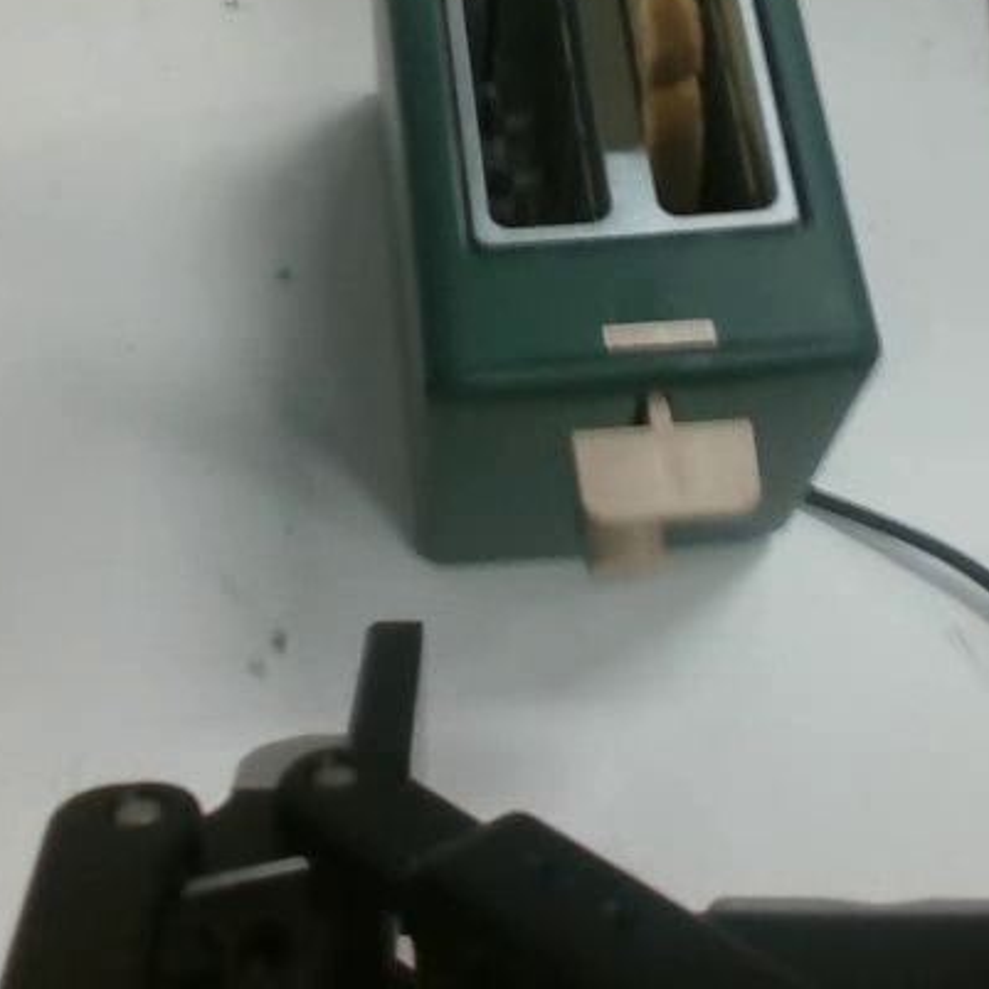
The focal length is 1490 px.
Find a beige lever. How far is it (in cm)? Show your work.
Pixel: (664, 484)
Edges: (583, 505), (754, 435)
Span in pixels = √((754 - 583)² + (505 - 435)²) = 185 px
Physical span ≈ 5.4 cm
Distance from the camera = focal length · physical span / span in pixels = 1490 · 5.4 / 185 = 43.5 cm
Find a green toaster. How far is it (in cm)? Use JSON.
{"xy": [617, 274], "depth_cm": 42.2}
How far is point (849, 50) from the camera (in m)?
0.652
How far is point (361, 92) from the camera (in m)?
0.636
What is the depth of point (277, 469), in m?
0.563
